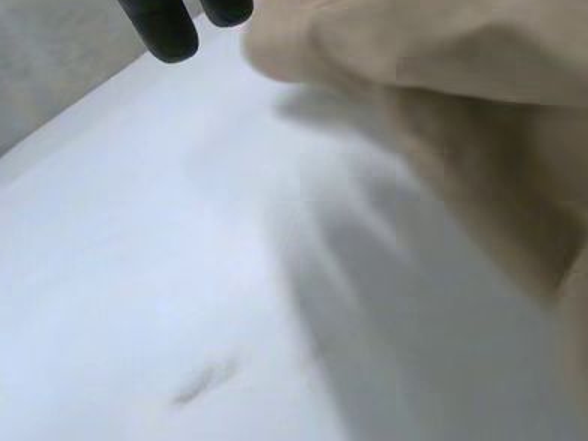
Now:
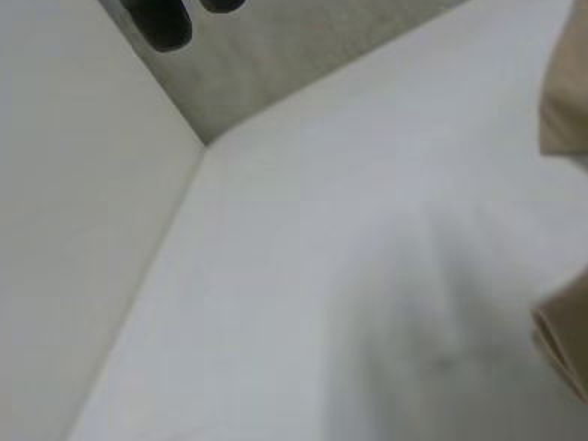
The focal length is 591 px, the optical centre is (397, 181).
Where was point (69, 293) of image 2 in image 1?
out of view
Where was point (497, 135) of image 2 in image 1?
[266, 117]
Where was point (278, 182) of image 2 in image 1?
[46, 206]
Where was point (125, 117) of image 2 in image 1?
out of view
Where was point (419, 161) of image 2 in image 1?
[187, 158]
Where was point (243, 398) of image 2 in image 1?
out of view
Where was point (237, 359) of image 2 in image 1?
out of view
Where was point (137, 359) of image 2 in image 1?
out of view
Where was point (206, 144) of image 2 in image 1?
out of view
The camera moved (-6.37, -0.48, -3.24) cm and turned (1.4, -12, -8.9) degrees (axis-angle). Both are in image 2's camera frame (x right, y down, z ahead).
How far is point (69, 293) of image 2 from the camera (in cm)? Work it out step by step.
Match in image 1: out of view, so can't triangulate
Depth by eye ≈ 42.2 cm
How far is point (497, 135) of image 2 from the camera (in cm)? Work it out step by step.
Match in image 1: (266, 117)
Lens distortion: small
With the camera's turn undone = (266, 117) rotated by (-1.4, 12, 8.9) degrees = (402, 123)
Shift in x = 402 − 497 = -95 px
Pixels from centre = 402 − 397 = 5 px
Depth = (focal length × move right − pixels from centre × move ahead) / shift = (591 × (-6.37) − 5 × (-3.24)) / (-95) = (-3764.67 − (-16.2)) / (-95) = -3748.47 / (-95) = 39.5 cm
